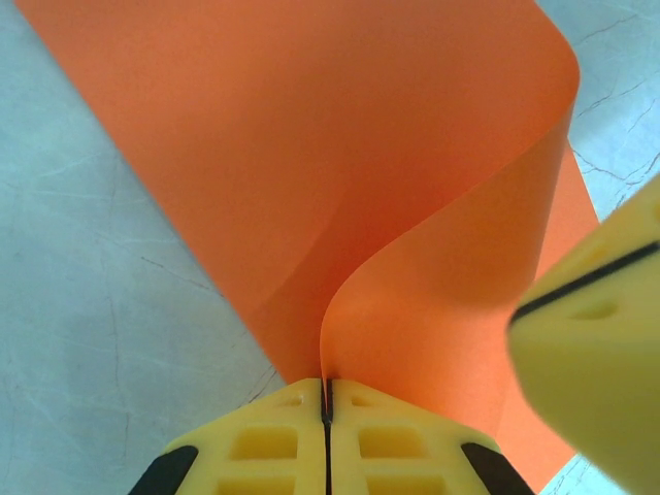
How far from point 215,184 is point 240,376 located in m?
0.04

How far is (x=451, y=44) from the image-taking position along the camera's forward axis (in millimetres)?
92

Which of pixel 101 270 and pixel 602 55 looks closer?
pixel 101 270

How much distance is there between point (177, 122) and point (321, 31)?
35mm

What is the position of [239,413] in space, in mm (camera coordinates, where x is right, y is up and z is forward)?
(-15, -30, 73)

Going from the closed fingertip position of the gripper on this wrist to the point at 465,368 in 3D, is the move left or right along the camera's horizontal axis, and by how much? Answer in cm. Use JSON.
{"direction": "right", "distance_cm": 3.5}

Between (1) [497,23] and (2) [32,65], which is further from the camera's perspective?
(1) [497,23]

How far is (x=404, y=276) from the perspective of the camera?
0.10 meters

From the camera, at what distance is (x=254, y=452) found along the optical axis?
2.80 inches

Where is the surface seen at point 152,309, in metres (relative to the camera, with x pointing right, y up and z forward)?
(-0.035, -0.012, 0.081)

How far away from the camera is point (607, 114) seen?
110 mm

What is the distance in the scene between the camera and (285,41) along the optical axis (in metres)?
0.08

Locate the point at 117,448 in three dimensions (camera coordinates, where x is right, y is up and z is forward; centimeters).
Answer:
(-4.3, -4.1, 8.3)

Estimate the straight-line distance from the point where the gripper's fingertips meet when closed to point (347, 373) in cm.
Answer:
0.8

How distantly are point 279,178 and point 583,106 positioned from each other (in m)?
0.09

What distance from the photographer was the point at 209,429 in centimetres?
6.7

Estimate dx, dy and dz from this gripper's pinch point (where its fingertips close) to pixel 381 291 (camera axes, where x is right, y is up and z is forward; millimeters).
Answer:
(12, 25, 1)

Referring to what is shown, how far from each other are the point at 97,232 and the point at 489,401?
0.10 metres

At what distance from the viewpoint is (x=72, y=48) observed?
0.235 feet

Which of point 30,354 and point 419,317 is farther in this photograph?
point 419,317

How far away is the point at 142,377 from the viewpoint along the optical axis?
0.08m

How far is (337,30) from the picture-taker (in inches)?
3.33

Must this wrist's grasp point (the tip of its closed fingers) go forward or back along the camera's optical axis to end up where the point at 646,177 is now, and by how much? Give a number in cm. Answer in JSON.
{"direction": "forward", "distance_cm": 2.4}

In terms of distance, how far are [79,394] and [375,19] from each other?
0.10 m

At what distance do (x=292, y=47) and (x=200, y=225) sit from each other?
1.60 inches
